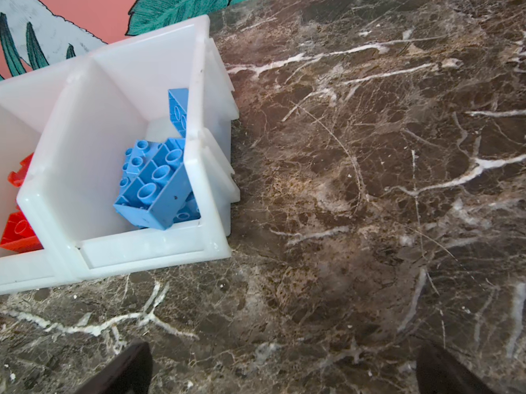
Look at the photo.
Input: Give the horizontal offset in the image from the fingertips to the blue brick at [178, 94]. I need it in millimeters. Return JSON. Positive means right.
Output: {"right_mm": -96}
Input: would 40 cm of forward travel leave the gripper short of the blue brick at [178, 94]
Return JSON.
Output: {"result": false}
